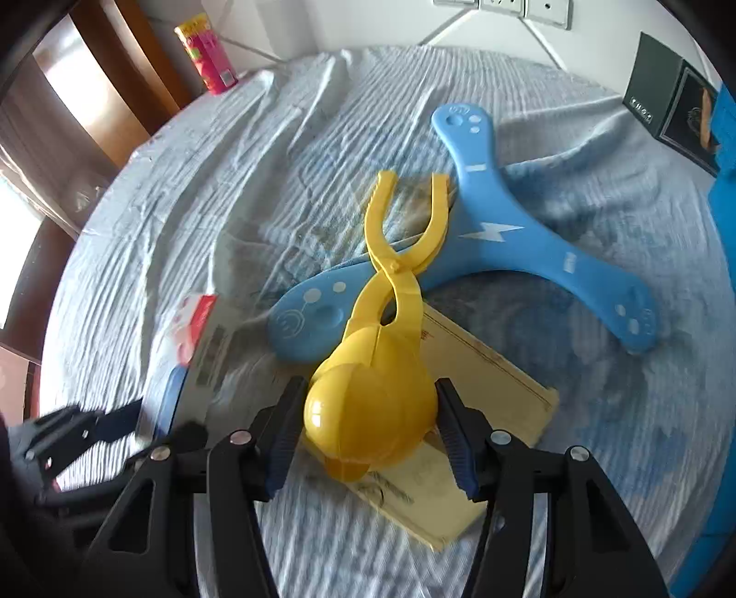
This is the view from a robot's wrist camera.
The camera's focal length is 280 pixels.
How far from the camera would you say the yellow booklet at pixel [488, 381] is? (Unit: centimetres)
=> Estimated at 12.8 centimetres.
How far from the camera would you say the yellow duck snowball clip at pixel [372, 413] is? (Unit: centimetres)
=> Estimated at 8.8 centimetres.
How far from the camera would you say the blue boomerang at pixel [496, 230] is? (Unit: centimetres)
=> Estimated at 15.6 centimetres.
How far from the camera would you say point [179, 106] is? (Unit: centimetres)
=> Estimated at 45.1 centimetres.
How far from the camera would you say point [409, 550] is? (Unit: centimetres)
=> Estimated at 11.0 centimetres.
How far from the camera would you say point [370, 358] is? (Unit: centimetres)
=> Estimated at 9.8 centimetres.
